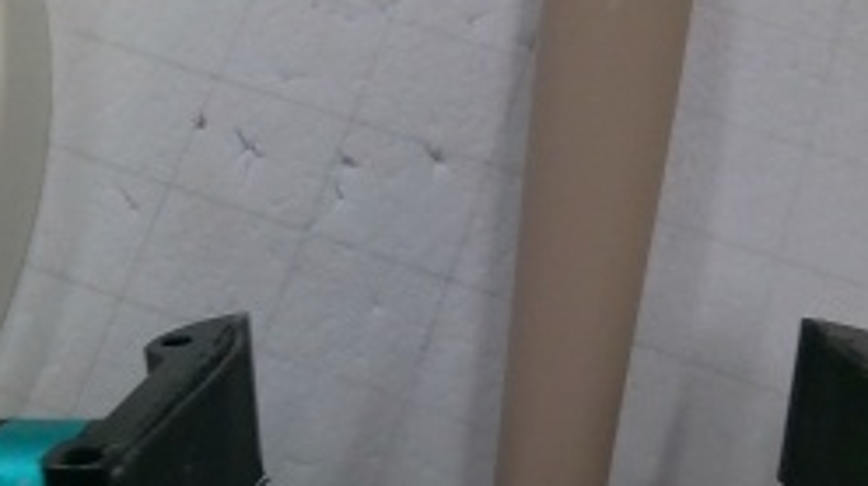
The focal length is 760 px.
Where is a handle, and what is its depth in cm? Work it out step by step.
Position in the image: (582, 256)
Edges: (511, 315), (636, 332)
Apparent size = sqrt((636 - 511)**2 + (332 - 315)**2) = 126 px
Real size ~ 1.5 cm
Depth = focal length * real size / apparent size = 760 * 1.5 / 126 = 9.0 cm
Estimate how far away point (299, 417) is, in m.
0.114
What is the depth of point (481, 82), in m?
0.124
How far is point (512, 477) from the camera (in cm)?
8.6
